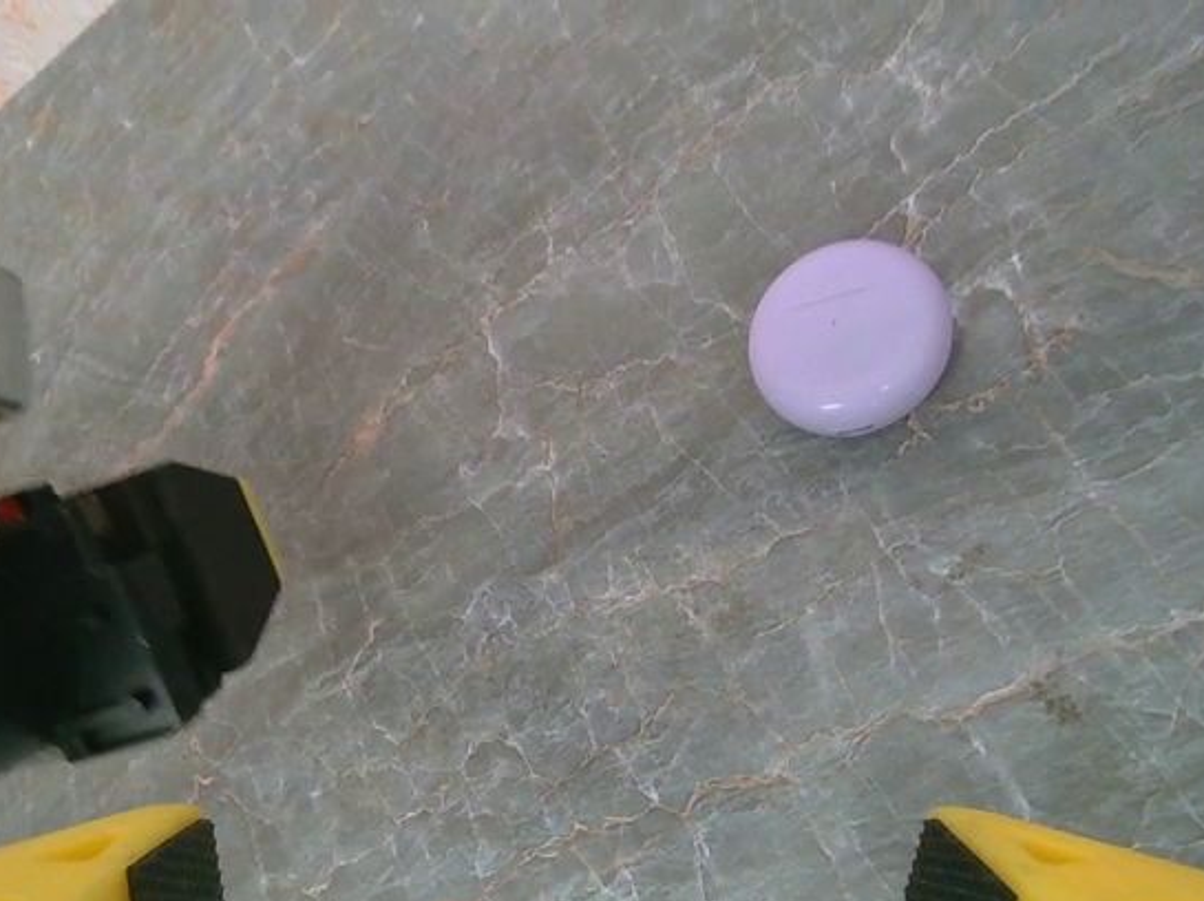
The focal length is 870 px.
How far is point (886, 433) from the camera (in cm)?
21.9
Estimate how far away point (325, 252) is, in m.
0.356
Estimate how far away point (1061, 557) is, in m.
0.192
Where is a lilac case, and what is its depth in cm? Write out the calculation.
Pixel: (851, 336)
Edge pixels: (776, 411), (924, 263)
Size in the image = sqrt((924 - 776)^2 + (411 - 263)^2) = 209 px
True size: about 4.8 cm
Depth = focal length * true size / size in the image = 870 * 4.8 / 209 = 20.0 cm
